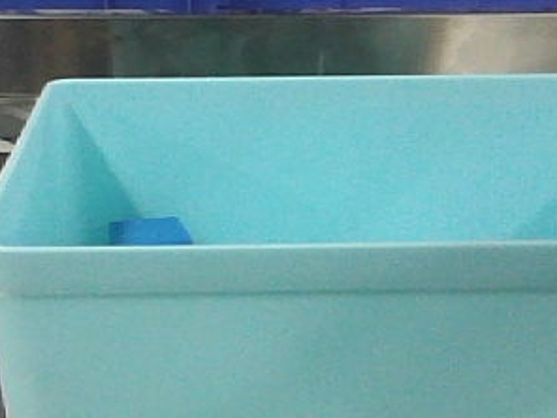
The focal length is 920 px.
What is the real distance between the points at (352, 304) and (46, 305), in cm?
8.5
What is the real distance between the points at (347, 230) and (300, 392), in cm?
23.2
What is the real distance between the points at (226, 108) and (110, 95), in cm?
5.9
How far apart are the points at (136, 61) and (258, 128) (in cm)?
25.0
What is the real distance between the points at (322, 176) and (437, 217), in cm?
6.5
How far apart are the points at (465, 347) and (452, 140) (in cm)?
23.8
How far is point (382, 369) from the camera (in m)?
0.267
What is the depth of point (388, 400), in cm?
27.1
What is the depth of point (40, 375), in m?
0.263
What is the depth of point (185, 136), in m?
0.472
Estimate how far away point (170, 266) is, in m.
0.248
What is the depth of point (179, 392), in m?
0.269
